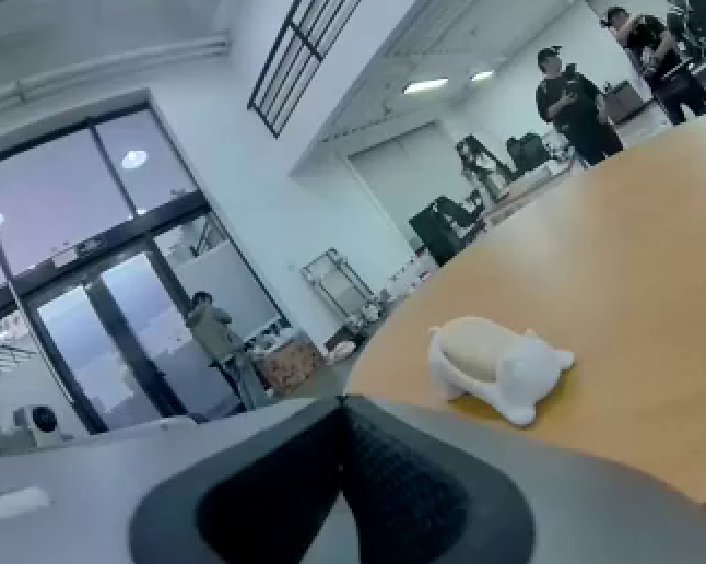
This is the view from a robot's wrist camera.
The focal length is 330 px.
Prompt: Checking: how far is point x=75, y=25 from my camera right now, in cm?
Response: Roughly 216.1 cm.

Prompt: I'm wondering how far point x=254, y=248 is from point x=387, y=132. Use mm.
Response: Roughly 2838 mm.

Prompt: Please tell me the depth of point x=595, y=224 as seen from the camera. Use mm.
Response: Roughly 499 mm.

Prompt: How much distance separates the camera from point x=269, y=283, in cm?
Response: Roughly 367.4 cm.

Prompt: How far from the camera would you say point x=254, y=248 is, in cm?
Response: Roughly 365.0 cm.

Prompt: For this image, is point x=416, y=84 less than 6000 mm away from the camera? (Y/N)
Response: Y.

